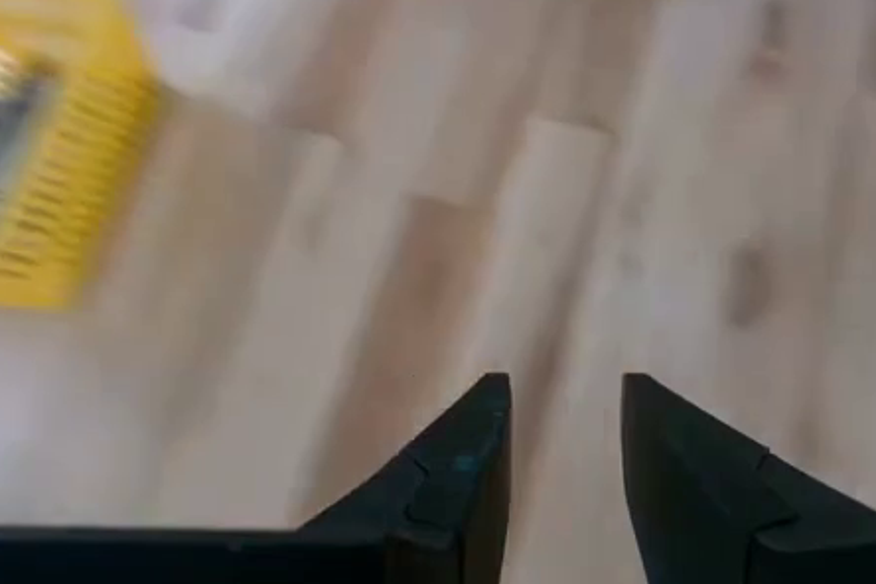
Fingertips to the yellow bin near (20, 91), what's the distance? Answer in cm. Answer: Roughly 35.8 centimetres.
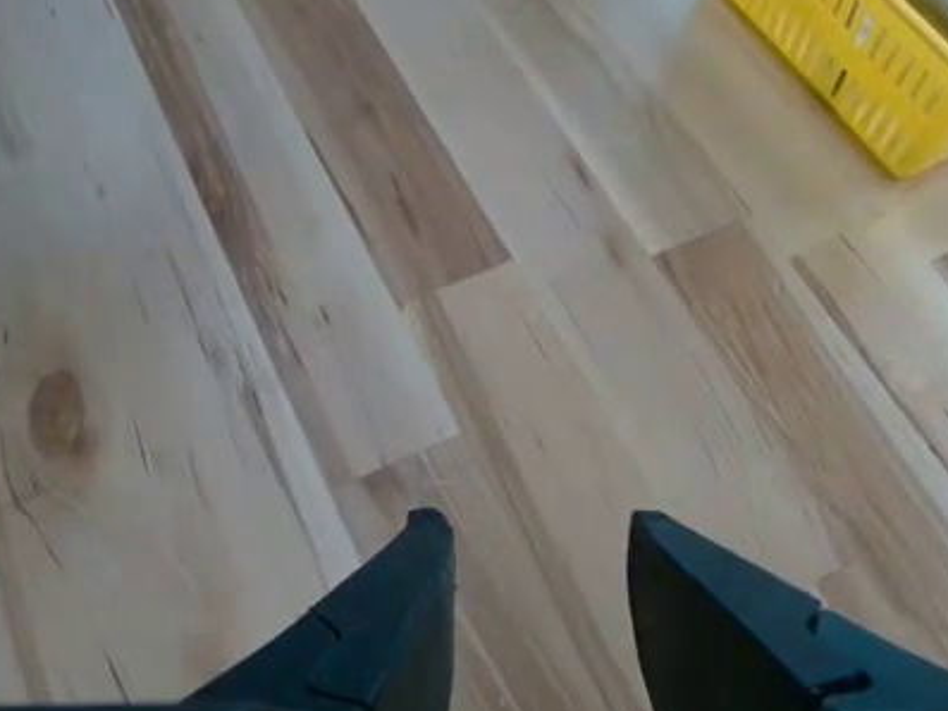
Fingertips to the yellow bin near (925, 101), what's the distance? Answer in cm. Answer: Roughly 23.4 centimetres.
